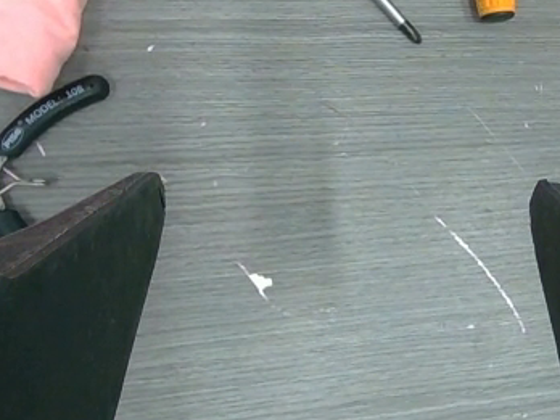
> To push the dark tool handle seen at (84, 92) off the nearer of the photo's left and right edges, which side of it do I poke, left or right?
Right.
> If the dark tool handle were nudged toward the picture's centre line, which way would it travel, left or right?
Right.
